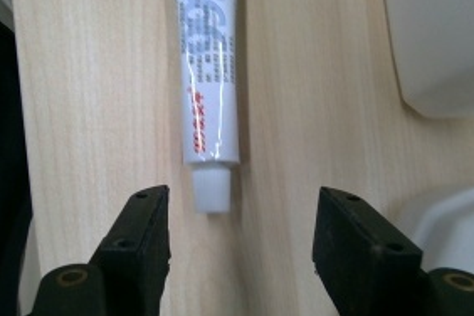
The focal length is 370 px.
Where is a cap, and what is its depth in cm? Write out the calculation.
Position in the image: (212, 190)
Endpoints: (211, 165), (211, 212)
Size in pixels = 212 - 165 = 47 px
Real size: about 1.7 cm
Depth = focal length * real size / size in pixels = 370 * 1.7 / 47 = 13.4 cm
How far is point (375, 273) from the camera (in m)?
0.069
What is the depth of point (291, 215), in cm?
14.9
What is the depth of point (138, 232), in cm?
7.9
